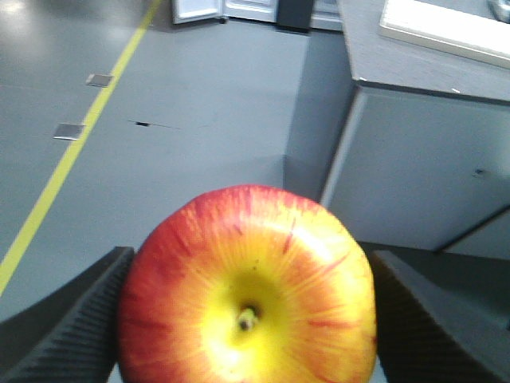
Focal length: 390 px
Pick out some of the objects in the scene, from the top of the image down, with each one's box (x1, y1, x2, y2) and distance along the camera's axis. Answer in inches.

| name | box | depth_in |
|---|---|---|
| shiny metal object | [86, 73, 112, 87] | 86.8 |
| gray cabinet | [322, 87, 510, 250] | 41.5 |
| shiny metal object | [53, 123, 84, 140] | 74.9 |

